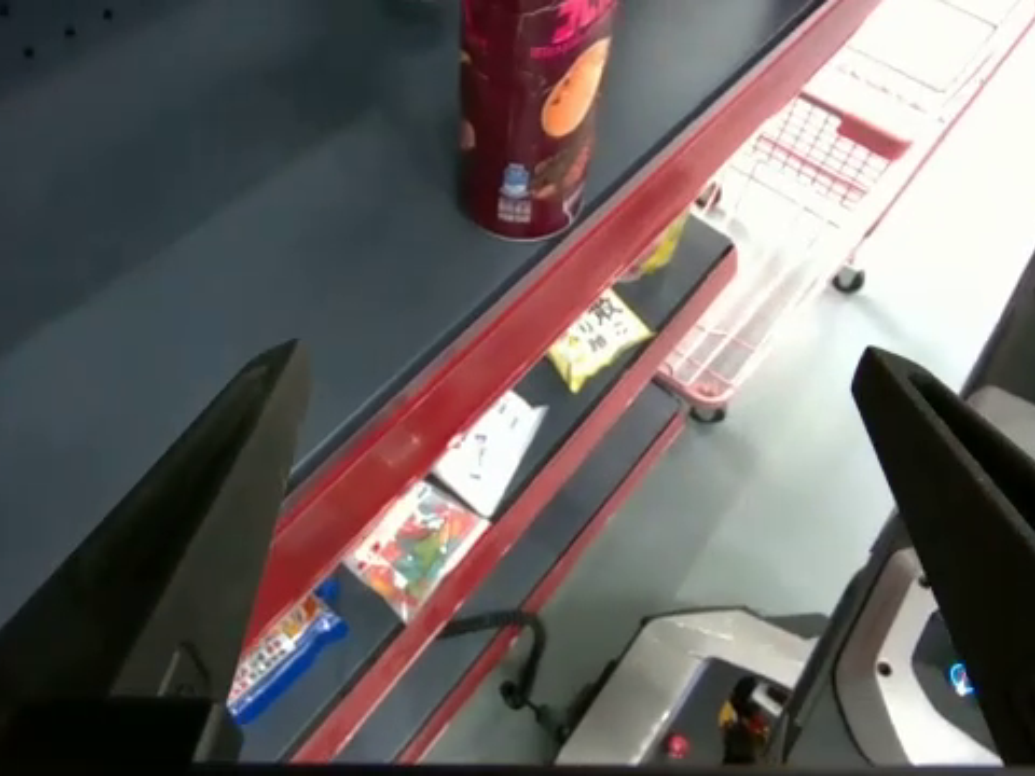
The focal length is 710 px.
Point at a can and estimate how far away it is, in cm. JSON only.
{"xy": [537, 42], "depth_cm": 28.5}
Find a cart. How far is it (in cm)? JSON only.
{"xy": [872, 147], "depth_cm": 78.1}
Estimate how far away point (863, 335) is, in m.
1.59
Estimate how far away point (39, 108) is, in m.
0.39
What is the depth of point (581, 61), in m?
0.30
